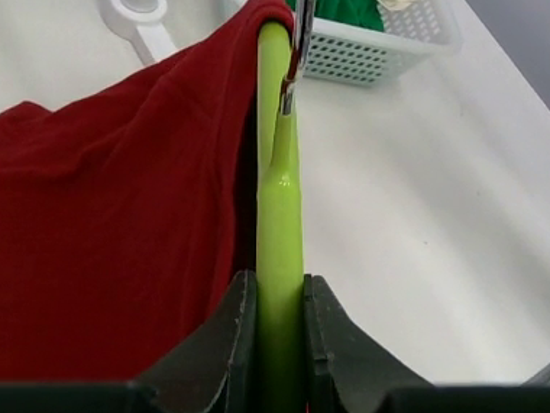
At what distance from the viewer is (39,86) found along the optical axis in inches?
19.24

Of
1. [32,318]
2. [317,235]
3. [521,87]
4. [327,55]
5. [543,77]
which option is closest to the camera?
[32,318]

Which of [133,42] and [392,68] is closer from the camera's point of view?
[133,42]

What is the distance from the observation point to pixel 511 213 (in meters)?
0.641

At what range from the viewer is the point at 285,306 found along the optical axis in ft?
0.422

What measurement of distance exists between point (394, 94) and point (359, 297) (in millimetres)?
280

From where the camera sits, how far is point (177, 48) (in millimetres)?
546

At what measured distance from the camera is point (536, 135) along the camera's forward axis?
2.433 ft

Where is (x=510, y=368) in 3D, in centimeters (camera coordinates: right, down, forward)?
(22.3, 15.4, 52.3)

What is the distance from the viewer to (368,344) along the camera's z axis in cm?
9.4

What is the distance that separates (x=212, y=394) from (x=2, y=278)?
1.106 ft

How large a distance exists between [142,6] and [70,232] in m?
0.272

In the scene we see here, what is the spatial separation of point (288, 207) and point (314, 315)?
0.043 m

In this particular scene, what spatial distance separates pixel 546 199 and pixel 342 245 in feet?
1.034

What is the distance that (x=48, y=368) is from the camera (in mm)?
345

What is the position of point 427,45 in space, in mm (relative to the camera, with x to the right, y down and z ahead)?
(152, -159, 557)

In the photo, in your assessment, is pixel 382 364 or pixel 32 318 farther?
pixel 32 318

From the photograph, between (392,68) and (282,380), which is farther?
(392,68)

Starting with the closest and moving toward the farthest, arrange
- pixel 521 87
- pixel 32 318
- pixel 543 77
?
pixel 32 318, pixel 521 87, pixel 543 77

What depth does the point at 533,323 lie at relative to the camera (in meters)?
0.565

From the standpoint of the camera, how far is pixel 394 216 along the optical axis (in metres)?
0.568

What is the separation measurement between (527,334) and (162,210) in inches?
17.24

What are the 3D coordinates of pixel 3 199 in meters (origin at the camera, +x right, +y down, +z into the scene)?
(-0.181, -0.005, 0.381)
